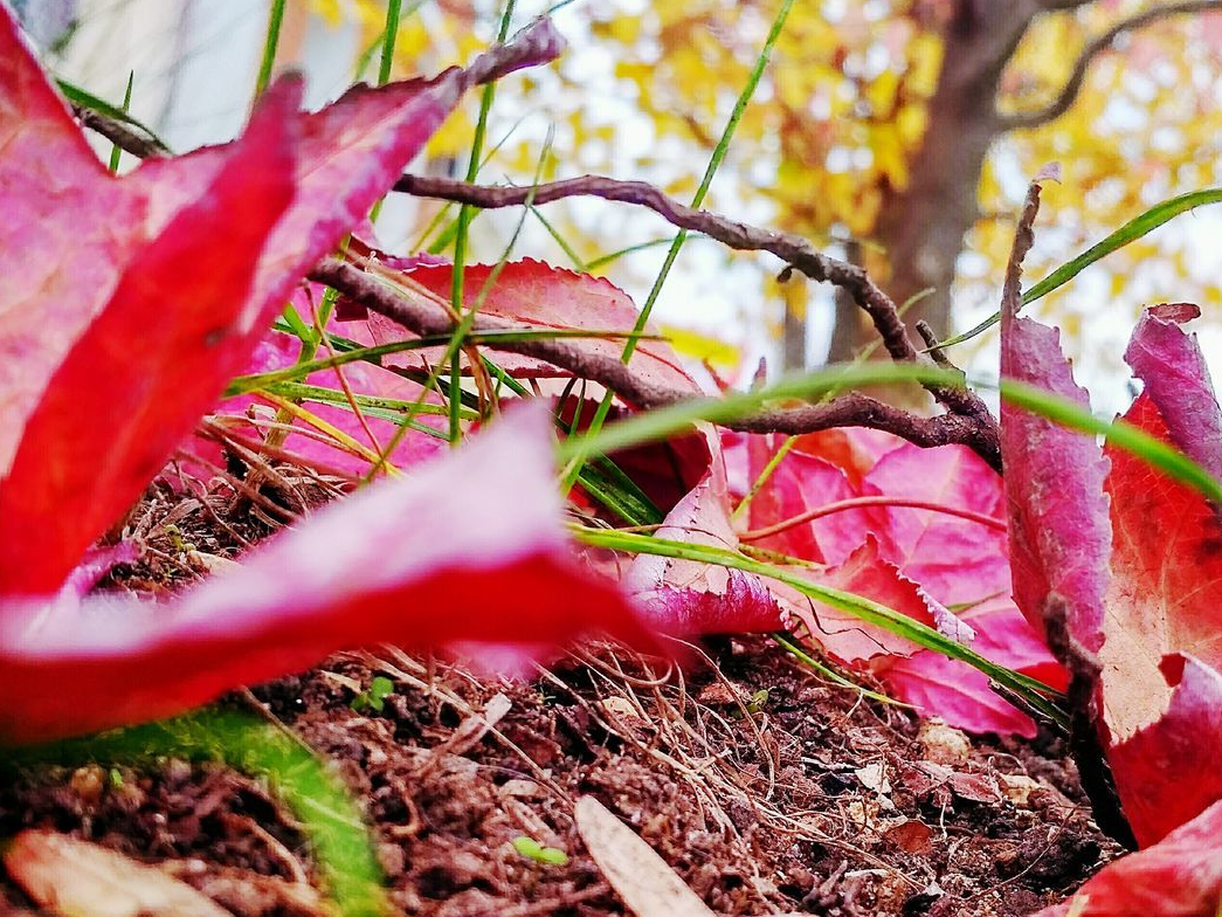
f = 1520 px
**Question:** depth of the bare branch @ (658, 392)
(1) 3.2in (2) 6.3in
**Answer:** (2)

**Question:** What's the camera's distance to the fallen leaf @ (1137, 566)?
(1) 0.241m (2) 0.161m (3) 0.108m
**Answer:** (2)

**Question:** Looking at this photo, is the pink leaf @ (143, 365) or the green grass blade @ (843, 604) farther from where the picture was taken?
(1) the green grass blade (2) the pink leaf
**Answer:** (1)

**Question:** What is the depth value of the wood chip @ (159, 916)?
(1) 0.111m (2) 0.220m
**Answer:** (1)

